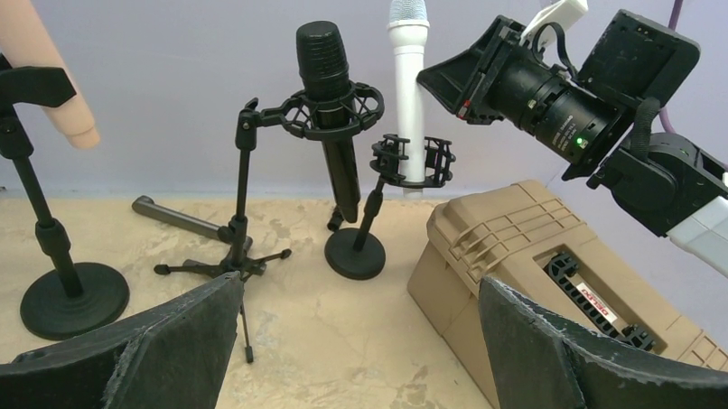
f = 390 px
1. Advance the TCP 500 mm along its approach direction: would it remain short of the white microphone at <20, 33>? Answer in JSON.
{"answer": false}
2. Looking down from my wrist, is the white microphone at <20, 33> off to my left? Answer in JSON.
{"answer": true}
